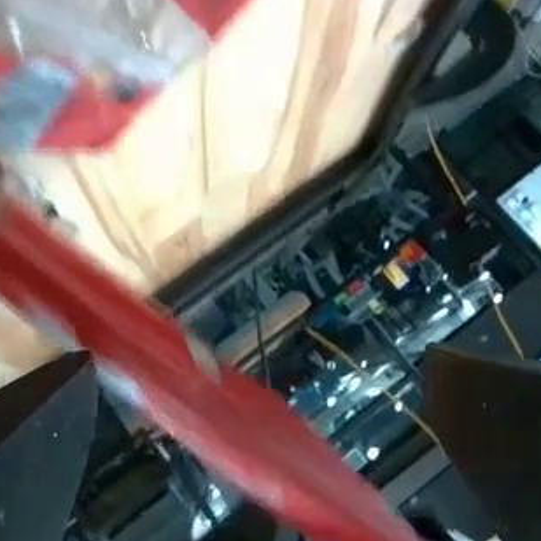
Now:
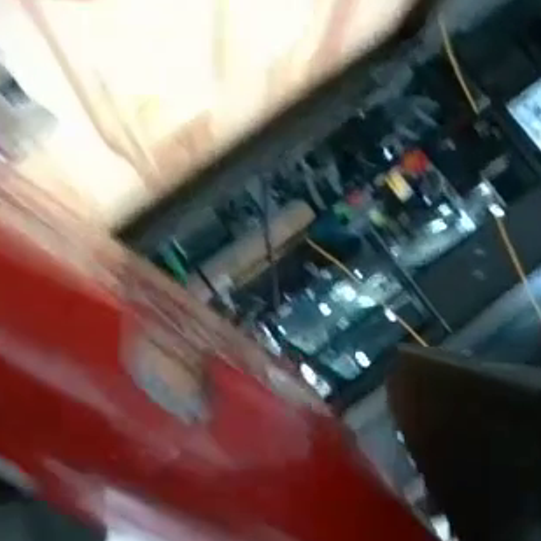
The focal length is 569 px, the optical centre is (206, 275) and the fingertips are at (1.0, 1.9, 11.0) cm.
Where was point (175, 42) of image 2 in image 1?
[170, 169]
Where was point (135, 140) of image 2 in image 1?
[140, 245]
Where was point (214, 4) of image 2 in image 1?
[198, 139]
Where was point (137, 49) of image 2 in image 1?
[140, 177]
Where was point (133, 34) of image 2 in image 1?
[138, 167]
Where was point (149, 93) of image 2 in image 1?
[150, 207]
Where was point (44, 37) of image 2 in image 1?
[75, 178]
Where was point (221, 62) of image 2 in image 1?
[206, 181]
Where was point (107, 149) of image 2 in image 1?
[117, 253]
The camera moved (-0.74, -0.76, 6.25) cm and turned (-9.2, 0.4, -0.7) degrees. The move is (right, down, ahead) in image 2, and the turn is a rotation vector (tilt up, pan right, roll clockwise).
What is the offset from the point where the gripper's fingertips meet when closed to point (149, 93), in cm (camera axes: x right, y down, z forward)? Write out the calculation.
Match in image 1: (150, 207)
Lens distortion: small, but there's too little parallax to triangulate reliably
Depth by eye ≈ 28.6 cm
Right of the camera = (x − centre x) × depth / focal length = (149 − 206) × 28.6 / 569 = -2.9 cm
Down from the camera = (y − centre y) × depth / focal length = (93 − 275) × 28.6 / 569 = -9.1 cm
From the fingertips = (right, down, depth) − fingertips = (-2.9, -9.1, 28.6) − (1.0, 1.9, 11.0) = (-3.9, -11.0, 17.6) cm
If I closed now, would that point be between the fingertips? no
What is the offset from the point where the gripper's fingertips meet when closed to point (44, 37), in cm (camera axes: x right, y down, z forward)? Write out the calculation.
Match in image 1: (75, 178)
Lens distortion: small
With the camera's turn undone = (75, 178) rotated by (9.2, -0.4, 0.7) degrees = (67, 78)
Parallax in y = 78 − 37 = 41 px
Pixels from centre = 78 − 275 = -197 px
Depth = (focal length × move down − pixels from centre × move ahead) / parallax = (569 × (-0.76) − (-197) × 6.25) / 41 = (-432.44 − (-1231.25)) / 41 = 798.81 / 41 = 19.5 cm
Right of the camera = (x − centre x) × depth / focal length = (44 − 206) × 19.5 / 569 = -5.6 cm
Down from the camera = (y − centre y) × depth / focal length = (37 − 275) × 19.5 / 569 = -8.2 cm
From the fingertips = (right, down, depth) − fingertips = (-5.6, -8.2, 19.5) − (1.0, 1.9, 11.0) = (-6.6, -10.1, 8.5) cm
If I closed now, would that point be between the fingertips? no
